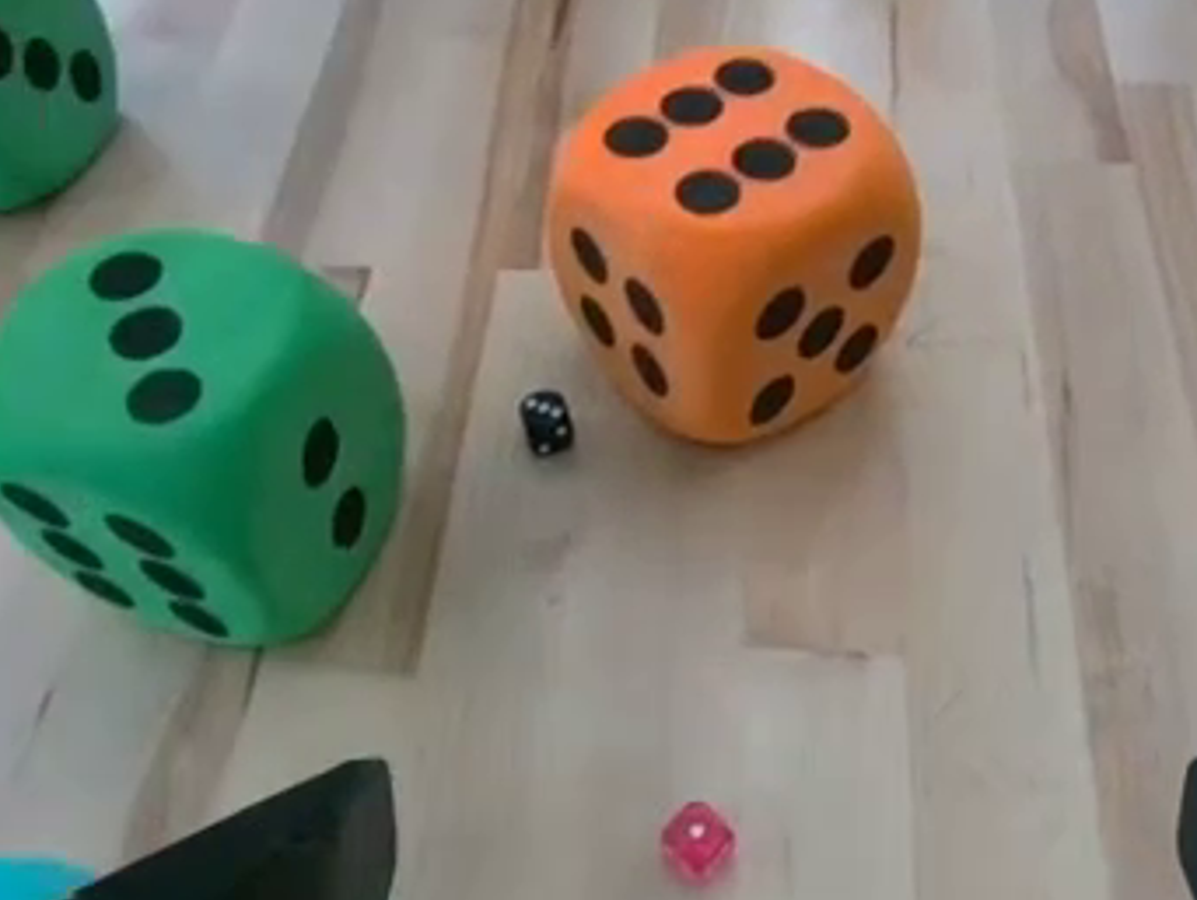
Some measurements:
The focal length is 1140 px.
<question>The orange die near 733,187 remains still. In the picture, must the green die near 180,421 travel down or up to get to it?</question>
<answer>up</answer>
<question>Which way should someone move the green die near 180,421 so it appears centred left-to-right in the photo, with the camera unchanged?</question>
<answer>right</answer>
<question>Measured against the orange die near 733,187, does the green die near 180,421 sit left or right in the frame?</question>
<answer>left</answer>
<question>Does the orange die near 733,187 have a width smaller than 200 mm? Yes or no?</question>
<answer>Yes.</answer>
